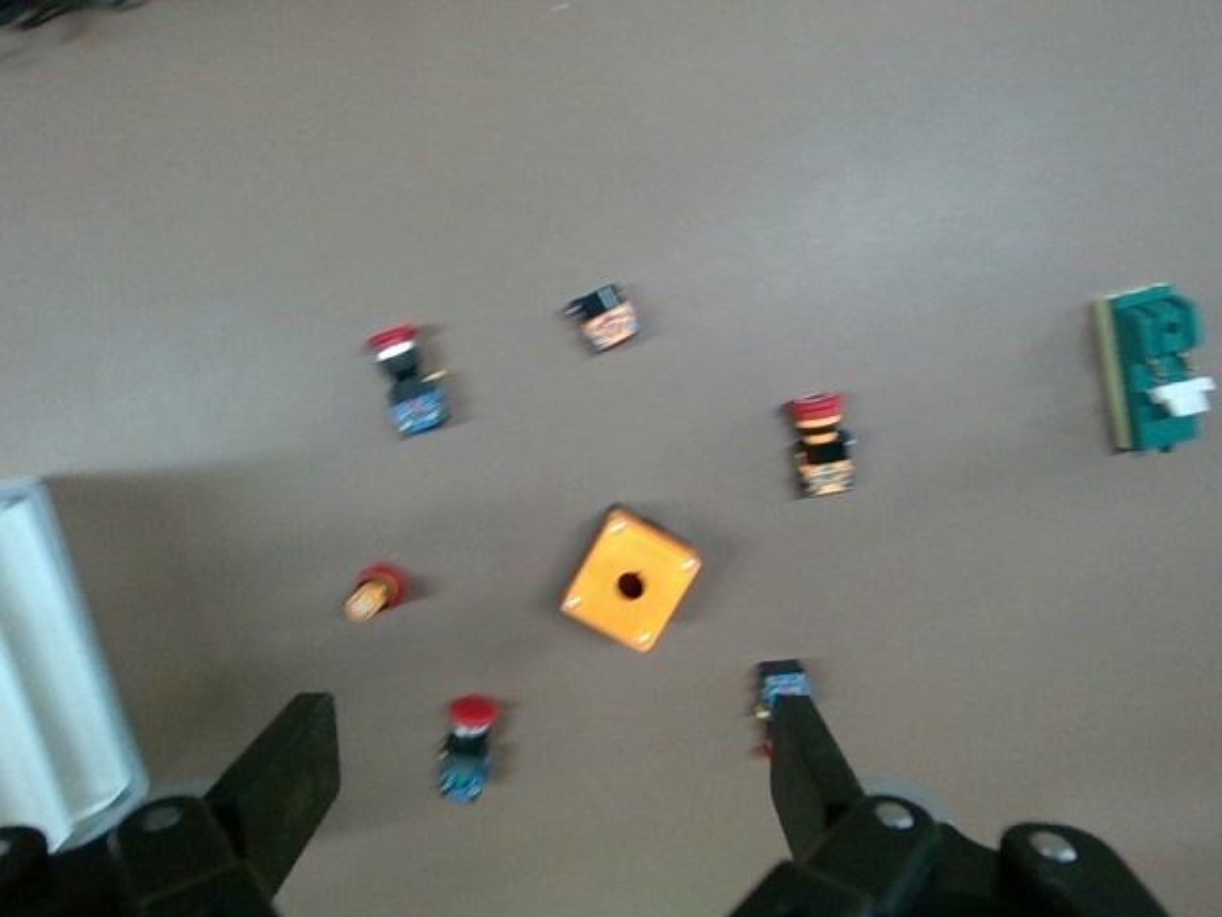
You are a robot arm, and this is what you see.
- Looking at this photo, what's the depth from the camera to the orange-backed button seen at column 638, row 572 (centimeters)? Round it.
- It's roughly 54 cm from the lens.
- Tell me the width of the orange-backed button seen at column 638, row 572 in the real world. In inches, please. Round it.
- 3 in wide.
